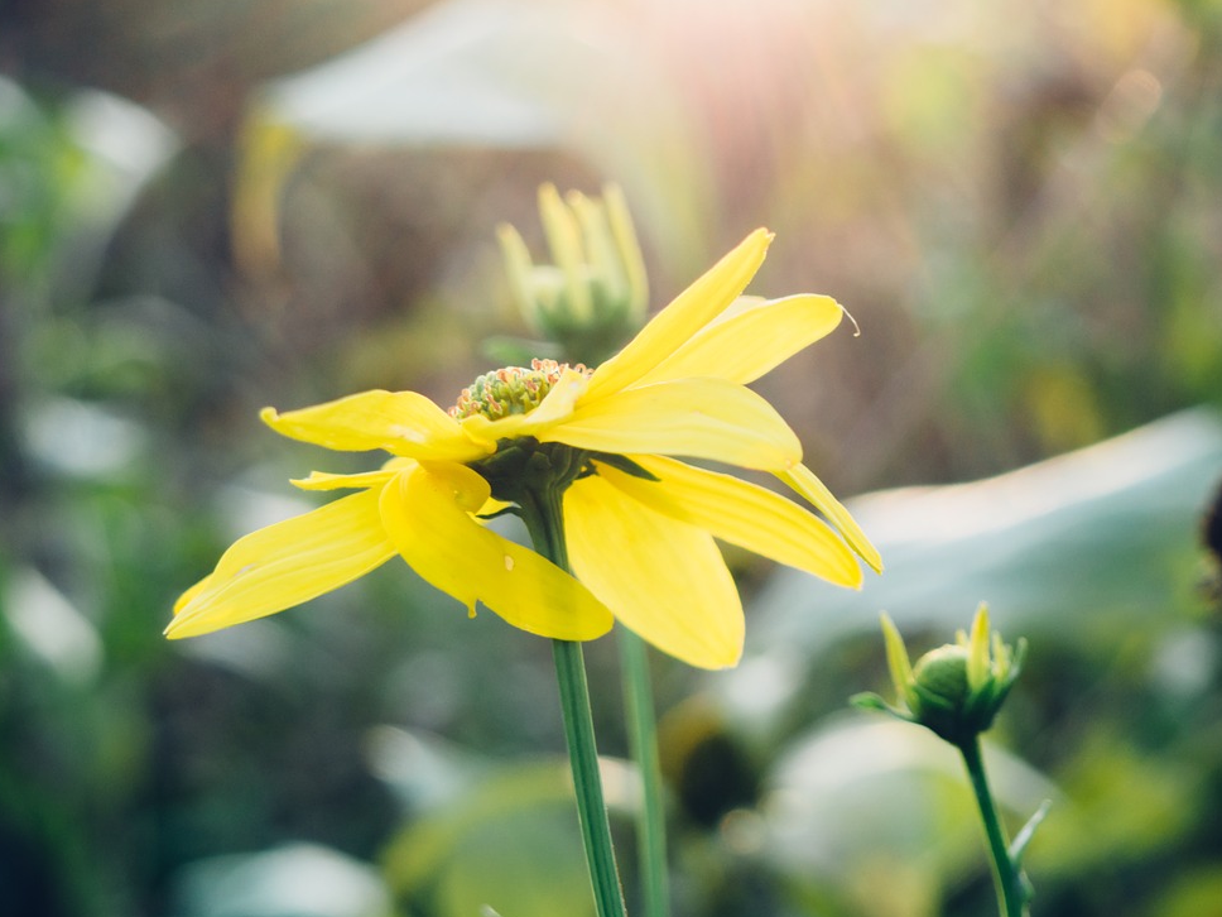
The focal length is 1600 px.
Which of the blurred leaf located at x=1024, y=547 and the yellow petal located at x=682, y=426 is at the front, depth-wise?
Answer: yellow petal
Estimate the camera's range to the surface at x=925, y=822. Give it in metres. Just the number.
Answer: 0.314
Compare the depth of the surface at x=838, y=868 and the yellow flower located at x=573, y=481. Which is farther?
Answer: surface at x=838, y=868
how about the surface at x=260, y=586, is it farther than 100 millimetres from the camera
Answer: Yes
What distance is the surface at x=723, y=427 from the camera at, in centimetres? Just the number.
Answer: 17.5
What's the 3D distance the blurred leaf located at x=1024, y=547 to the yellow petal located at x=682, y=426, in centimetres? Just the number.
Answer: 14.4
